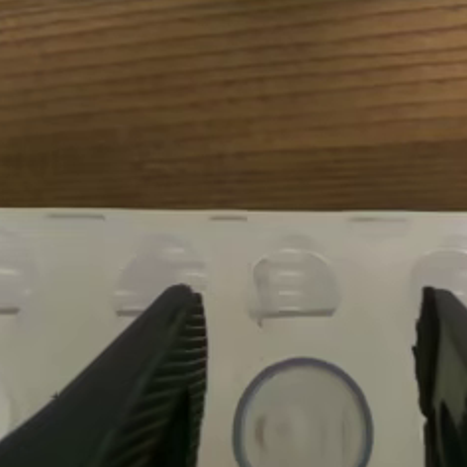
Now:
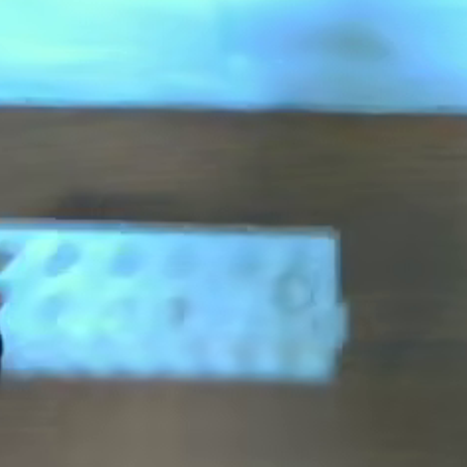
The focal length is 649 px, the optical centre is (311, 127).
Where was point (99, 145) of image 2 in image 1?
[110, 44]
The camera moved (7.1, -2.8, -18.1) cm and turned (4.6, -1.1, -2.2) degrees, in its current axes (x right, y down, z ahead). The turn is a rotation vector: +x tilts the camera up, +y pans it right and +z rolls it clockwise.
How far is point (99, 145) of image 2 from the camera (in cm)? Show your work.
Same point in image 1: (110, 44)
Lens distortion: small
With the camera's turn undone = (110, 44) rotated by (-4.6, 1.1, 2.2) degrees = (127, 90)
Shift in y = 90 - 145 = -55 px
Pixels from centre = 90 - 127 = -37 px
Depth = (focal length × move down - pixels from centre × move ahead) / shift = (649 × (-2.8) - (-37) × (-18.1)) / (-55) = (-1817.2 - 669.7) / (-55) = -2486.9 / (-55) = 45.2 cm
